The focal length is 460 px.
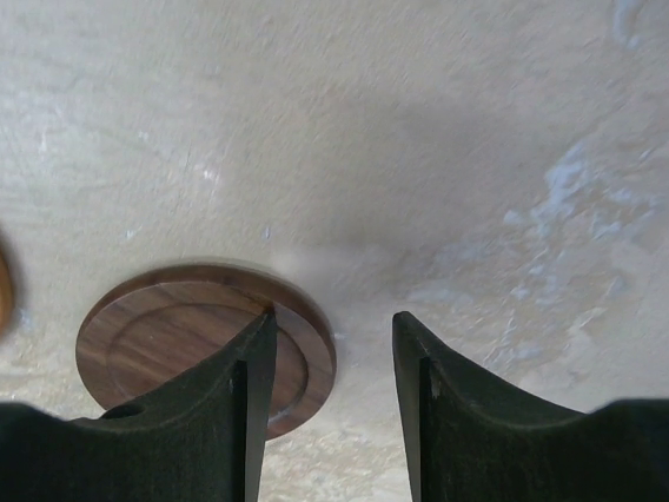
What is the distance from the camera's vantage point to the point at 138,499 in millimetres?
53

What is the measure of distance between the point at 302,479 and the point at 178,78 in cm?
18.7

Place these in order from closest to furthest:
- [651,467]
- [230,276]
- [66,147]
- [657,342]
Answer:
[651,467], [66,147], [230,276], [657,342]

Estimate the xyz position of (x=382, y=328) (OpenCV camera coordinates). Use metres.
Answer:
(0.017, 0.028, 0.165)

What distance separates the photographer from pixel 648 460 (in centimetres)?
3.2

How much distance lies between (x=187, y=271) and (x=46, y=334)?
0.193ft

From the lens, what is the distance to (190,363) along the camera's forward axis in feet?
0.535

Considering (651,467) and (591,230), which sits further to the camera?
(591,230)

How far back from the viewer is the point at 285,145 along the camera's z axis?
12.4 centimetres

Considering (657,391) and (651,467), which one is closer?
(651,467)

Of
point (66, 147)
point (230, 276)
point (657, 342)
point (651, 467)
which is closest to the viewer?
point (651, 467)

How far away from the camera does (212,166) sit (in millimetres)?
126

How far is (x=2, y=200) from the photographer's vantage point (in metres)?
0.128

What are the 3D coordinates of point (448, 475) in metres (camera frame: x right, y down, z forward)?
(0.018, 0.036, 0.073)

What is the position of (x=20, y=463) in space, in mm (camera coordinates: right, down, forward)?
(-24, 16, 34)

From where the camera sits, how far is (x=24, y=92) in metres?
0.112

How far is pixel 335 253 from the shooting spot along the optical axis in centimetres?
14.5

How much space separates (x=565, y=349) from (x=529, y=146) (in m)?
0.091

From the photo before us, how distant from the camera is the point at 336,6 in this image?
0.106 meters

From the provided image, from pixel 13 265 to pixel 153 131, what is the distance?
0.065 m

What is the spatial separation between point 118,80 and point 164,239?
4.6 cm

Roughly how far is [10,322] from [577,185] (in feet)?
0.610

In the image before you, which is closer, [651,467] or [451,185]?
[651,467]
